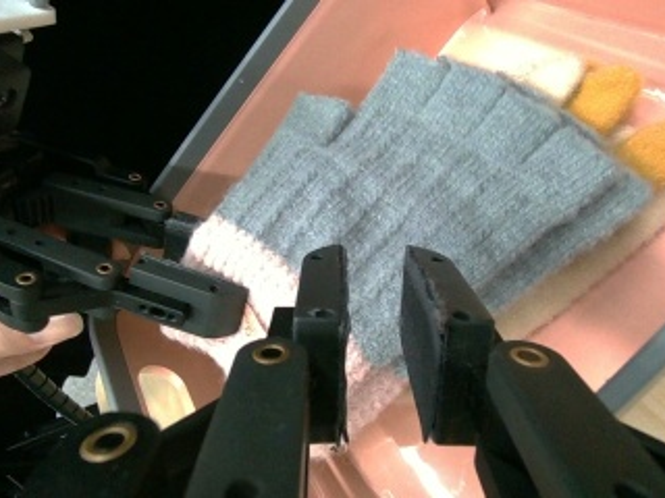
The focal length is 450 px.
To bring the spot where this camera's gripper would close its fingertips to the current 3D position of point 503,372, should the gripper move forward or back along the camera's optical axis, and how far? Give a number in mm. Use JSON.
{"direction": "back", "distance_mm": 50}

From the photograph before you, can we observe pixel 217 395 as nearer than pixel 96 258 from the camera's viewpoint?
No

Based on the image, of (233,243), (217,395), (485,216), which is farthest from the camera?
(217,395)

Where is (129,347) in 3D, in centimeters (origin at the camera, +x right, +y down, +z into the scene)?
(-9.7, 4.7, 21.4)

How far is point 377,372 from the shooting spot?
0.143 m

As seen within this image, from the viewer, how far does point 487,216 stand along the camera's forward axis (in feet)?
0.462

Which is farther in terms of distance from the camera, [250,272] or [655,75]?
[655,75]

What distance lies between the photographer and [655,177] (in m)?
0.155

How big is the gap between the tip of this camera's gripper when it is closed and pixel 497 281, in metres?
0.053

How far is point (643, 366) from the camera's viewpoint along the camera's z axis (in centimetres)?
8.3

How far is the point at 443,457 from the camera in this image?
0.611ft

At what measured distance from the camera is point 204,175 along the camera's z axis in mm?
224

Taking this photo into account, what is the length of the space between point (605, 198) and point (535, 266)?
0.029 meters

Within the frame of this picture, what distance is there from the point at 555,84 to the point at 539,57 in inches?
1.99

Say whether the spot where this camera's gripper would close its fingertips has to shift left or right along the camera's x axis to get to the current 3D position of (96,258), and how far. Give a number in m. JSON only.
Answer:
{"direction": "left", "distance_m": 0.085}

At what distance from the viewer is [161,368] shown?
217 mm

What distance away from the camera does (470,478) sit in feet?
0.583

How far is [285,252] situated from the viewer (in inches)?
6.27

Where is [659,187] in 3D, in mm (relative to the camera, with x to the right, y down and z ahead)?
(113, -21, 156)

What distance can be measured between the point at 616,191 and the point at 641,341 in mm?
59

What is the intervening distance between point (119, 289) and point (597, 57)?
21.9cm

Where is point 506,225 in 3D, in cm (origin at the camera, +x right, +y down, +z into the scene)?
(5.4, -0.7, 14.1)

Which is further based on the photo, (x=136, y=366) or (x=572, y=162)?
(x=136, y=366)

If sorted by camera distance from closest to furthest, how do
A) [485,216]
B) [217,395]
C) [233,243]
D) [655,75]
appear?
[485,216] < [233,243] < [655,75] < [217,395]

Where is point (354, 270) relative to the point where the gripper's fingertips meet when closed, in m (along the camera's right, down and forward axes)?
(-0.001, 0.001, 0.034)

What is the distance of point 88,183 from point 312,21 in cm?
12.2
